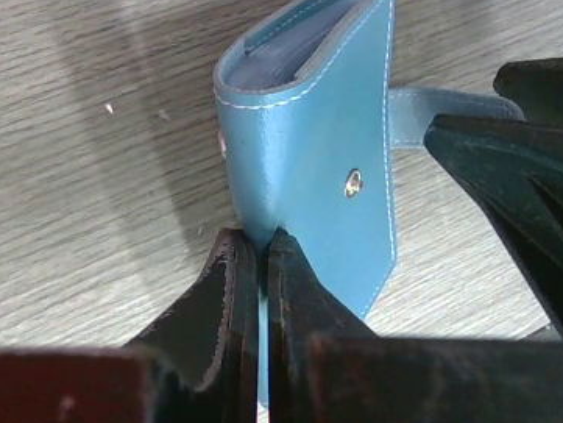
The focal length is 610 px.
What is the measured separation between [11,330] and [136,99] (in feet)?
0.26

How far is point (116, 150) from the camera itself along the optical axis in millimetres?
174

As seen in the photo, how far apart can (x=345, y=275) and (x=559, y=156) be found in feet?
0.23

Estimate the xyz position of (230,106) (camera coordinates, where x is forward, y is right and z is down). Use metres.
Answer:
(0.117, -0.010, -0.020)

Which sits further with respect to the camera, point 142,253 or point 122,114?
point 142,253

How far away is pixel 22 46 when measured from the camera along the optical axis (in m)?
0.15

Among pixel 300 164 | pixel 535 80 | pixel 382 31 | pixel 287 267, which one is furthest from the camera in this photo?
pixel 535 80

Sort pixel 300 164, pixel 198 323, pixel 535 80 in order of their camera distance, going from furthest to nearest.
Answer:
pixel 535 80
pixel 300 164
pixel 198 323

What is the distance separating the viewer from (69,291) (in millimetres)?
186

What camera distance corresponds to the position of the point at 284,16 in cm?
14.3

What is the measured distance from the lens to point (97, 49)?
0.522 ft

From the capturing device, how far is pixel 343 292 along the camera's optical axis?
0.19 metres

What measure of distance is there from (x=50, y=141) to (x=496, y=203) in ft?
0.42

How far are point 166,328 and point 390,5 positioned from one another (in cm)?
10.8

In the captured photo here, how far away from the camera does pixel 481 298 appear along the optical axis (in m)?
0.27

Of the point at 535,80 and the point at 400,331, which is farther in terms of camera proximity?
the point at 400,331

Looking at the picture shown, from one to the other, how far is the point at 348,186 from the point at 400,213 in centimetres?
6.8

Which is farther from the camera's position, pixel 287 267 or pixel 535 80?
pixel 535 80

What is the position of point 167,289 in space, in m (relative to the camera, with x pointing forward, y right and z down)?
(0.201, -0.037, 0.025)

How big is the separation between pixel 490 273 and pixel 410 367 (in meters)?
0.25

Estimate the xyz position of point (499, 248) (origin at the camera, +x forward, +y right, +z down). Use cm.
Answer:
(26.3, 9.3, 1.6)

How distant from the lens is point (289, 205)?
13.8cm

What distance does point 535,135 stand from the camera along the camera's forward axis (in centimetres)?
15.7
